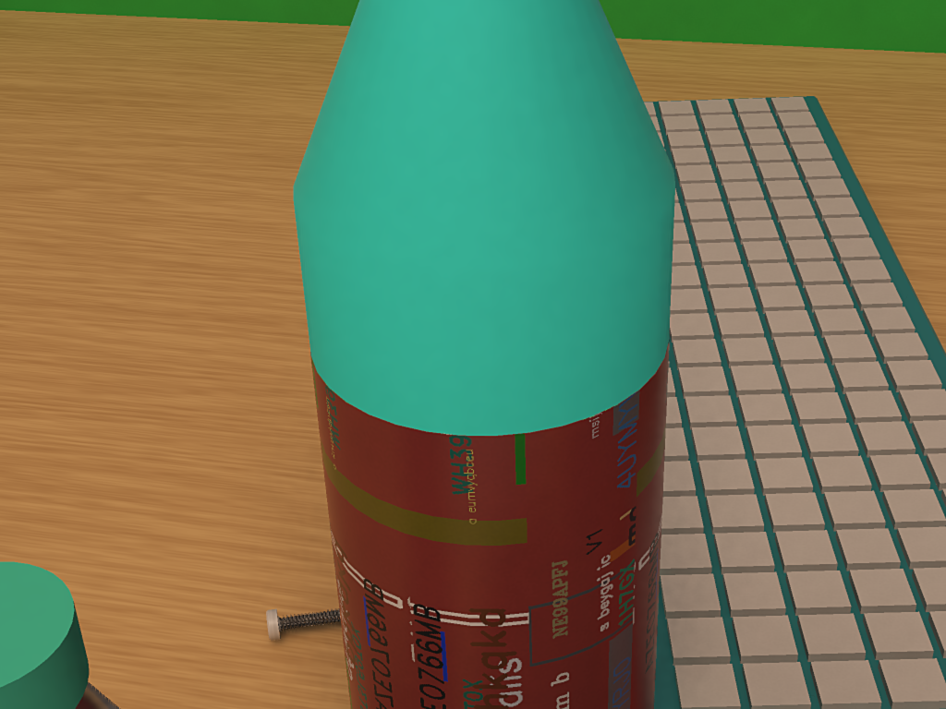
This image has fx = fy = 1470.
- how far is it the bolt located at (297, 621) to the keyboard located at (794, 429)
Use inches. Return JSON.
- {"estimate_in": 7.2}
- distance from camera to the keyboard located at (794, 429) in inches? Return JSON.
- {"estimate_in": 20.1}
- How far away does the bolt located at (297, 621) sit from the point where this was shot in inches? Return JSON.
- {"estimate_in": 17.8}
- Less than 6 inches between the lens and the surface at (588, 376)? Return JSON.
- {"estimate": false}
- Tell me how far into the scene the surface at (855, 203) sits, measured from the camera. Use inches. Return JSON.
- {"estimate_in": 25.6}
